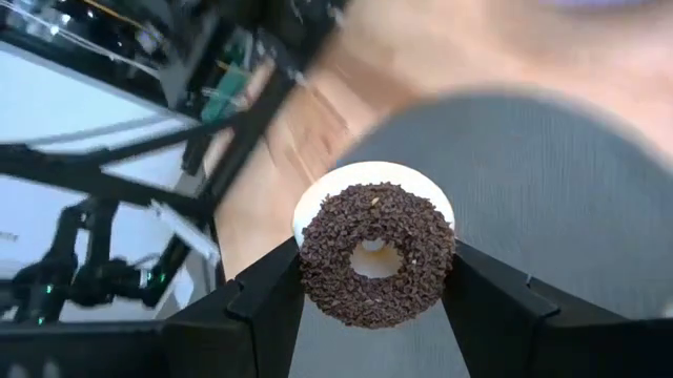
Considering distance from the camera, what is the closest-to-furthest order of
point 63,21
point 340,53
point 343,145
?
point 343,145 → point 340,53 → point 63,21

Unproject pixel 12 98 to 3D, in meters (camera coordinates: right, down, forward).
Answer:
(-2.401, -0.671, 2.466)

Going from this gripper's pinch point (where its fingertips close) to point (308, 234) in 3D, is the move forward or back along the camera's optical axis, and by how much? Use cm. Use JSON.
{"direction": "back", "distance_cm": 2.0}

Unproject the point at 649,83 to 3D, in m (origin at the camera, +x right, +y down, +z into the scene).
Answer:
(0.188, -0.066, 0.208)

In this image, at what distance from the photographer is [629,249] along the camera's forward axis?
190 mm

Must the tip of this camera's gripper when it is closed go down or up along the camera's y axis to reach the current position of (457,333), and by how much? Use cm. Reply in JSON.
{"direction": "down", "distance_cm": 1.9}

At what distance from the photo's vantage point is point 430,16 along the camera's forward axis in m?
0.369

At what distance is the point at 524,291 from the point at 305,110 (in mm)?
470

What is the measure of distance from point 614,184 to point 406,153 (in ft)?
0.548

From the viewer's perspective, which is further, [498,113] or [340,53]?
[340,53]

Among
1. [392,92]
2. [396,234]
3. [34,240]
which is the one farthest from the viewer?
[34,240]

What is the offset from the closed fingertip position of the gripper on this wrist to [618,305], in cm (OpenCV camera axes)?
(14.1, 4.5, 7.7)

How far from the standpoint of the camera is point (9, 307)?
581mm

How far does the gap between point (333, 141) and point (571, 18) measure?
0.865 feet

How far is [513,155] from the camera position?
0.836 ft

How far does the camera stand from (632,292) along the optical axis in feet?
0.603

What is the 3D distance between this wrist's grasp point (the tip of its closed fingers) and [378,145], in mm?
267

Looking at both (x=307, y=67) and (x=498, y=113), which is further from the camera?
(x=307, y=67)

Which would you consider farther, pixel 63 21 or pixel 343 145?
pixel 63 21

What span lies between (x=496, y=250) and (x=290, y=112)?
0.389m

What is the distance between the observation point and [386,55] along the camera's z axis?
406mm

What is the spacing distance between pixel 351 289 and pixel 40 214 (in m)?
3.038

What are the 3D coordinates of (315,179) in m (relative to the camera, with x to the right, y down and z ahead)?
(-0.034, -0.015, 0.435)

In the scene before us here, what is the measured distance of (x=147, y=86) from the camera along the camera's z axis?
10.050 ft

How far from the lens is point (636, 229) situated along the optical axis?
0.191m

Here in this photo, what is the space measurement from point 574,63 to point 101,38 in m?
3.573

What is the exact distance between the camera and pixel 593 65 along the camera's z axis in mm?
234
